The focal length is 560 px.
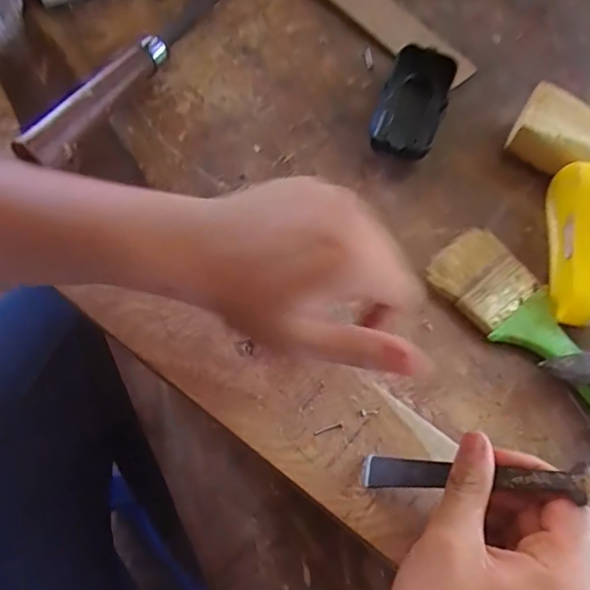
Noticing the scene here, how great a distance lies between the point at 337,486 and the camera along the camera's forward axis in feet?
1.068

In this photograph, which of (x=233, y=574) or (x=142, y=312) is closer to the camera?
(x=142, y=312)

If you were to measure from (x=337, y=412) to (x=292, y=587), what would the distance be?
5.35 inches

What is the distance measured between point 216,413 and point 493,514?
0.169 m

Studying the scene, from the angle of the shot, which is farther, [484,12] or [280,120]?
[484,12]

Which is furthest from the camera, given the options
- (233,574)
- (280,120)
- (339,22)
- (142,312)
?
(339,22)

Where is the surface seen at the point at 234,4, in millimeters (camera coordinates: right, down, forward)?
(-54, -259, 504)

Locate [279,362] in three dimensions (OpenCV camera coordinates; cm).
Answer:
(-1.0, 4.4, 35.4)

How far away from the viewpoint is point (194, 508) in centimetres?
45.2

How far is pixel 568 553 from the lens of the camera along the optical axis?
0.832 ft

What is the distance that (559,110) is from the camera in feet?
1.429

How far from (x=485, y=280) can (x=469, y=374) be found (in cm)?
7.0

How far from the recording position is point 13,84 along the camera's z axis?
1.784ft

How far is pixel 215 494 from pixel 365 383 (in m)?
0.167

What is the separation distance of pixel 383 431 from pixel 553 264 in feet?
0.630

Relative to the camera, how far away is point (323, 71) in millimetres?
494

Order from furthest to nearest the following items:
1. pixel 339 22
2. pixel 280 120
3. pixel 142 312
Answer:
1. pixel 339 22
2. pixel 280 120
3. pixel 142 312

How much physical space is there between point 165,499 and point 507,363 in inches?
23.70

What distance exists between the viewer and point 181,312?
36.3 cm

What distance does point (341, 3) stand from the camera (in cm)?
53.0

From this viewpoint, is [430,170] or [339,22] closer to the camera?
[430,170]

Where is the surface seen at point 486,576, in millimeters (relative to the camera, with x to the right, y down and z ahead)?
(88, 130, 252)

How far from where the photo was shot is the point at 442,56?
475 millimetres
